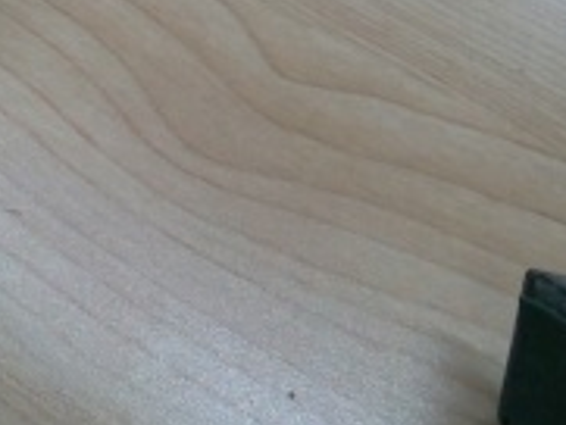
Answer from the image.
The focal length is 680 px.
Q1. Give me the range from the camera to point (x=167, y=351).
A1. Around 102 mm

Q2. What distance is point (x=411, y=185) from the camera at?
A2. Around 126 mm

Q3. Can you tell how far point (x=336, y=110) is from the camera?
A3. Around 132 mm

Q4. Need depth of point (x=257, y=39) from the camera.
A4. Around 139 mm

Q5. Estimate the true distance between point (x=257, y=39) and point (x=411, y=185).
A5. Around 42 mm

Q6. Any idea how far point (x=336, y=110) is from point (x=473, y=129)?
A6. Around 25 mm

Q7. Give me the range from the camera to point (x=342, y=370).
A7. Around 105 mm

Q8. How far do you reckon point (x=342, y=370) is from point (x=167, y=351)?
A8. Around 27 mm

